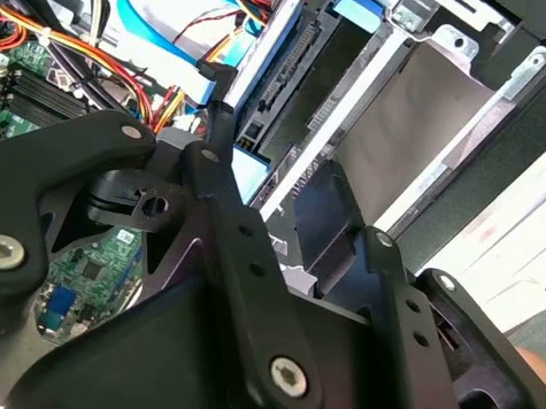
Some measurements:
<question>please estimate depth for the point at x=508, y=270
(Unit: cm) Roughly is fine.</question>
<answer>42</answer>
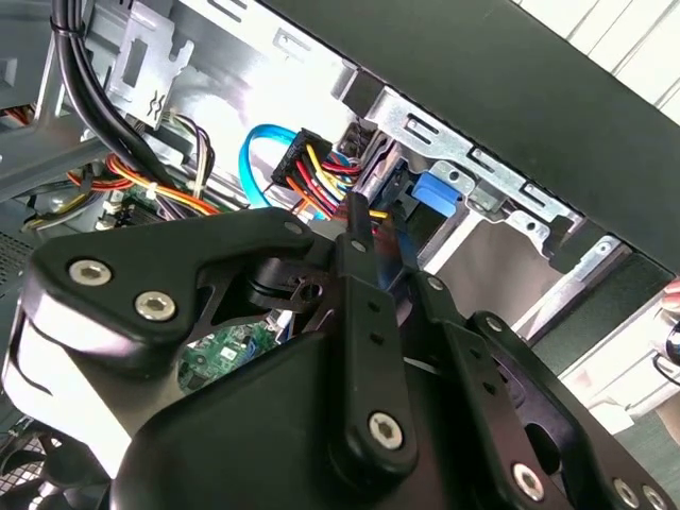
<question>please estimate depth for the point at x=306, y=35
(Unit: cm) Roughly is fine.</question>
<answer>12</answer>
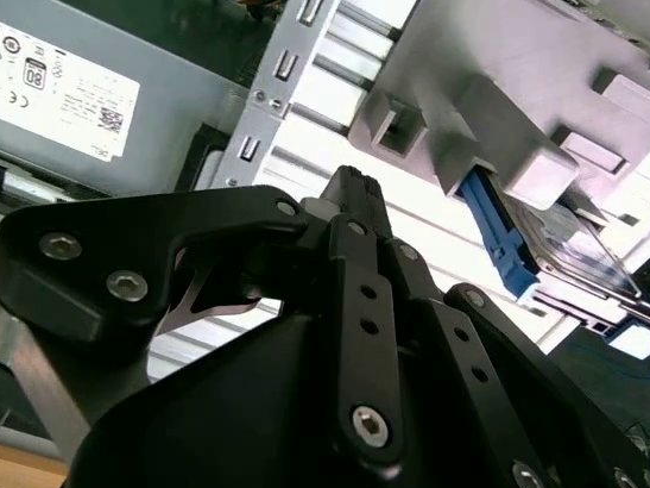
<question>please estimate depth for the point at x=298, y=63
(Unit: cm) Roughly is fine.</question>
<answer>17</answer>
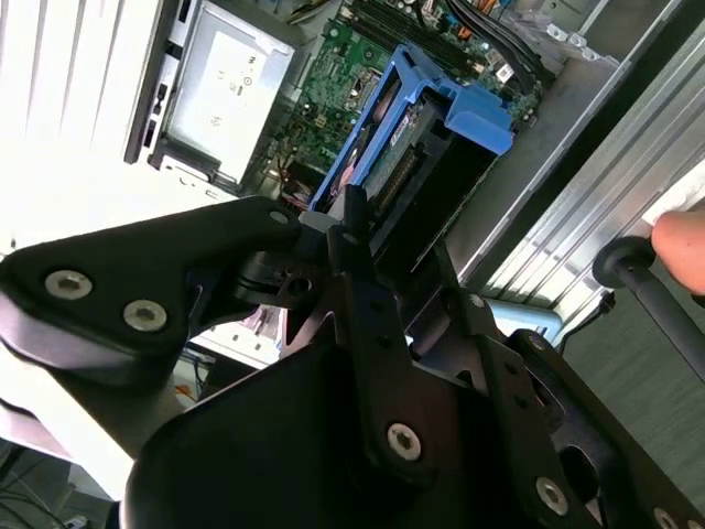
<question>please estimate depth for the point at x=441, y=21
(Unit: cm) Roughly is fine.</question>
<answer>44</answer>
